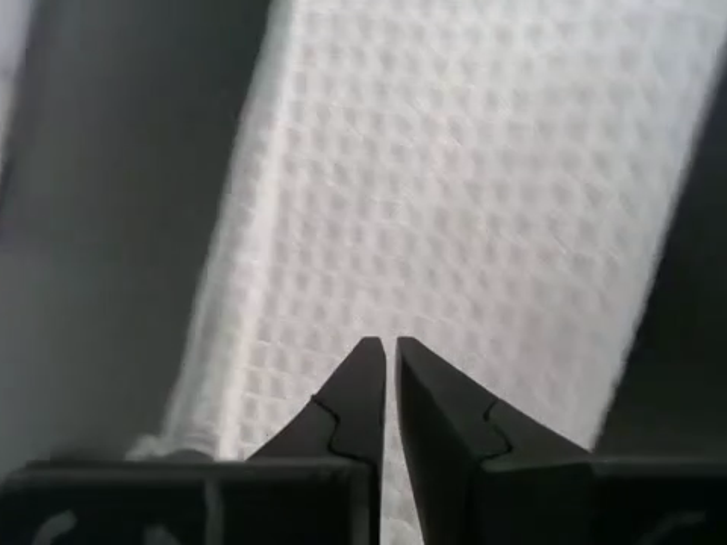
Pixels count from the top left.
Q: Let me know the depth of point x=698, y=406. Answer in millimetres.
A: Close to 122 millimetres.
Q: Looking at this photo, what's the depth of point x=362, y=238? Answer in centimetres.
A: Looks like 14.1 centimetres.
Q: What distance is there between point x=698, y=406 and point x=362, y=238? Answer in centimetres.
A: Best guess: 9.5 centimetres.
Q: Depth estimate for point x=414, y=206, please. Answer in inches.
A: 5.3 inches, roughly.
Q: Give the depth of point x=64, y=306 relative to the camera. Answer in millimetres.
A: Maybe 179 millimetres.
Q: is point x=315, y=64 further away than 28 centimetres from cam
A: no
